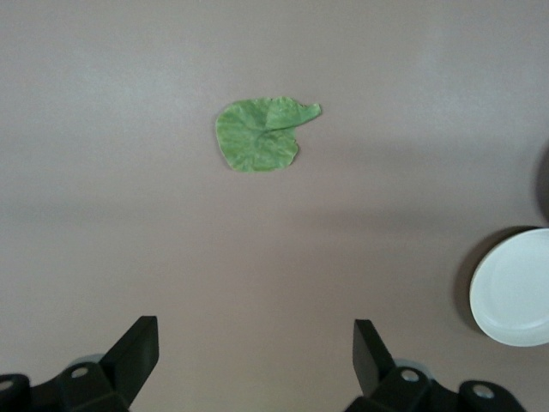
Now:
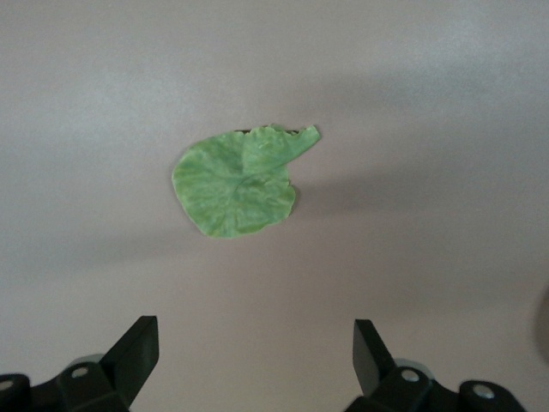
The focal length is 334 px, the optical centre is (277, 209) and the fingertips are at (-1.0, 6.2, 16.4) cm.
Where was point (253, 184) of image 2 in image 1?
[270, 137]
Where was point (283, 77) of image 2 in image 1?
[303, 67]
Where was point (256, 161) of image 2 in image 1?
[276, 119]
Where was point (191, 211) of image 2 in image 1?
[224, 148]
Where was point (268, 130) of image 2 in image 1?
[288, 99]
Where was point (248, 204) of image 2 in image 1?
[263, 151]
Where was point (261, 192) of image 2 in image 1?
[274, 144]
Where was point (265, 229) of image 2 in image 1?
[272, 172]
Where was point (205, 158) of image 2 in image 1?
[241, 112]
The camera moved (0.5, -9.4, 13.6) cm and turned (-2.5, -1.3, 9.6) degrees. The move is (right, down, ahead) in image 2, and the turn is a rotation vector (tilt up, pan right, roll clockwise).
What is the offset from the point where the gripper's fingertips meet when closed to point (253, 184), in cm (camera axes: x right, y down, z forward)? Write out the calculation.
In image 1: (270, 137)
Lens distortion: small
Without the rotation = (270, 137) rotated by (2.5, 1.3, -9.6) degrees = (264, 123)
Shift in y = 123 - 184 = -61 px
Pixels from centre = 123 - 209 = -86 px
Depth = (focal length × move down - pixels from centre × move ahead) / shift = (334 × (-9.4) - (-86) × 13.6) / (-61) = (-3139.6 - (-1169.6)) / (-61) = -1970 / (-61) = 32.3 cm
Right of the camera = (x - centre x) × depth / focal length = (253 - 277) × 32.3 / 334 = -2.3 cm
Down from the camera = (y - centre y) × depth / focal length = (184 - 209) × 32.3 / 334 = -2.4 cm
From the fingertips = (right, down, depth) - fingertips = (-2.3, -2.4, 32.3) - (-1.0, 6.2, 16.4) = (-1.3, -8.6, 15.9) cm
Between the fingers? no
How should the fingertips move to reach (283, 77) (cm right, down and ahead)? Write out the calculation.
In image 1: (303, 67)
Lens distortion: small
Without the rotation = (303, 67) rotated by (2.5, 1.3, -9.6) degrees = (285, 46)
Shift in y = 46 - 77 = -31 px
Pixels from centre = 46 - 209 = -163 px
Depth = (focal length × move down - pixels from centre × move ahead) / shift = (334 × (-9.4) - (-163) × 13.6) / (-31) = (-3139.6 - (-2216.8)) / (-31) = -922.8 / (-31) = 29.8 cm
Right of the camera = (x - centre x) × depth / focal length = (283 - 277) × 29.8 / 334 = 0.5 cm
Down from the camera = (y - centre y) × depth / focal length = (77 - 209) × 29.8 / 334 = -11.8 cm
From the fingertips = (right, down, depth) - fingertips = (0.5, -11.8, 29.8) - (-1.0, 6.2, 16.4) = (1.5, -18.0, 13.4) cm
Between the fingers? no
